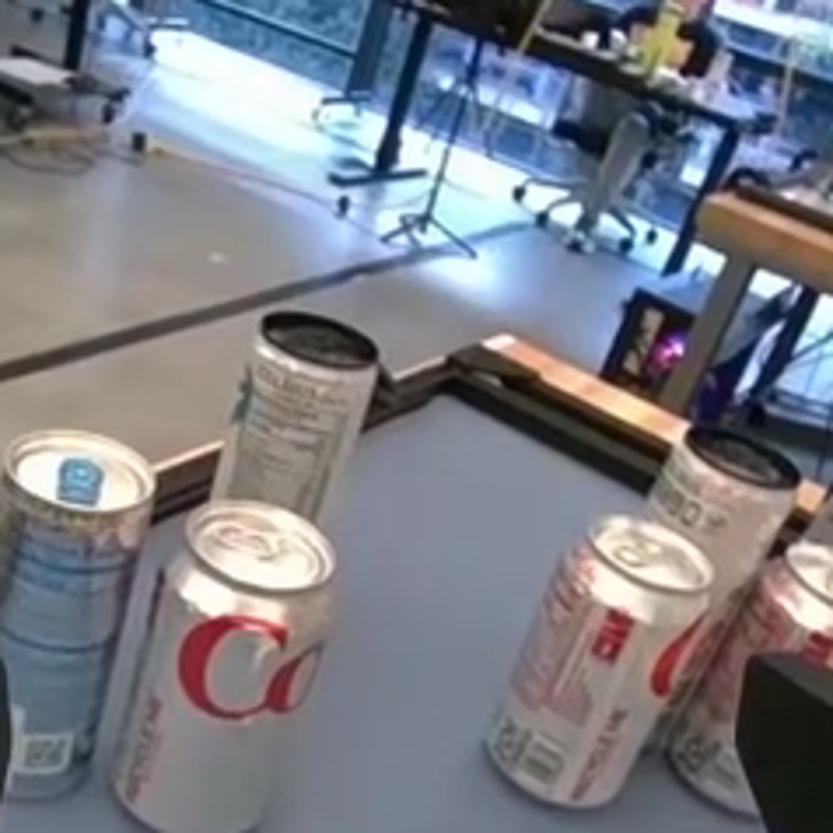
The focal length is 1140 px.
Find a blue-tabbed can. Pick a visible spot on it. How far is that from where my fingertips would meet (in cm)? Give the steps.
Where the fingertips would meet: pixel (375, 709), depth: about 11.0 cm
Blue-tabbed can: pixel (75, 491), depth: about 38.8 cm
Ahead = object depth - fingertip depth = 38.8 - 11.0 = 27.8 cm
Right of the fingertips: about -7.7 cm
Down from the fingertips: about -2.6 cm
Total distance = sqrt(ahead^2 + right^2 + down^2) = sqrt(27.8^2 + (-7.7)^2 + (-2.6)^2) = 29.0 cm
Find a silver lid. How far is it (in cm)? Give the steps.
Location: (253, 544)
Edges: (187, 522), (330, 570)
Size in pixels = sqrt((330 - 187)^2 + (570 - 522)^2) = 151 px
Physical size: about 5.4 cm
Distance from the camera = focal length * physical size / size in pixels = 1140 * 5.4 / 151 = 40.8 cm
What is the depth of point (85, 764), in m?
0.45
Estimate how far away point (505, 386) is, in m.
0.89
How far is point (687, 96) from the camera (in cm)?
298.5
